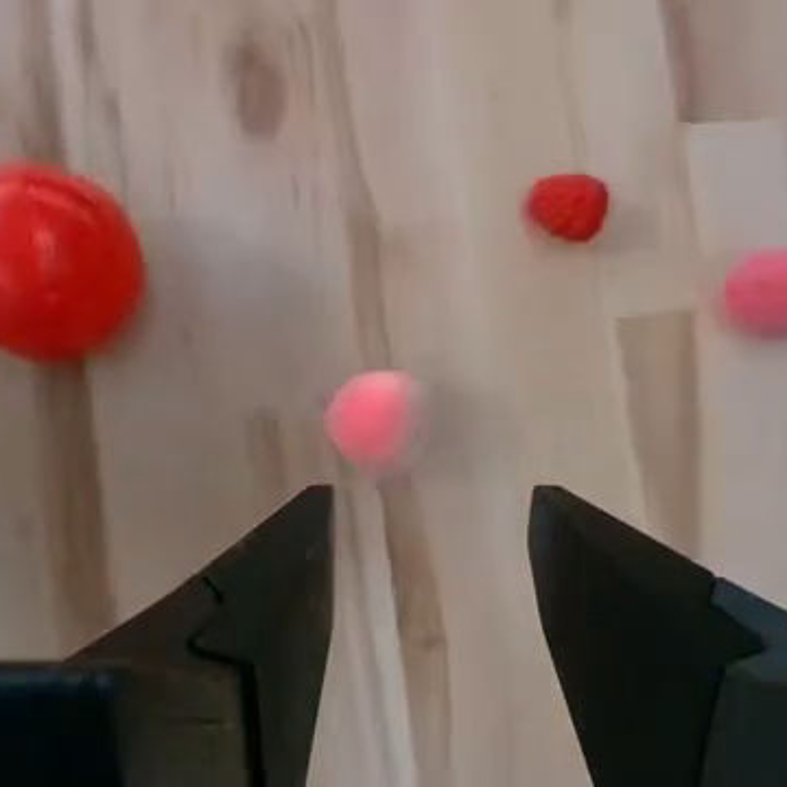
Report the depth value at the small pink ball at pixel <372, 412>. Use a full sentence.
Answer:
The z-distance from the camera to the small pink ball at pixel <372, 412> is 21.7 cm.
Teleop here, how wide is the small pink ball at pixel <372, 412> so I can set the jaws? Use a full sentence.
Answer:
The estimated width of the small pink ball at pixel <372, 412> is 2.8 cm.
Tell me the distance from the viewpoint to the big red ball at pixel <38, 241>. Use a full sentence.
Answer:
Relative to the camera, the big red ball at pixel <38, 241> sits at a depth of 19.0 cm.
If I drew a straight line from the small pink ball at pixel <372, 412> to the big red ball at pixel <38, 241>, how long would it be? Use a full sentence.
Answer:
Measured in 3D, the distance from the small pink ball at pixel <372, 412> to the big red ball at pixel <38, 241> is 10.5 cm.
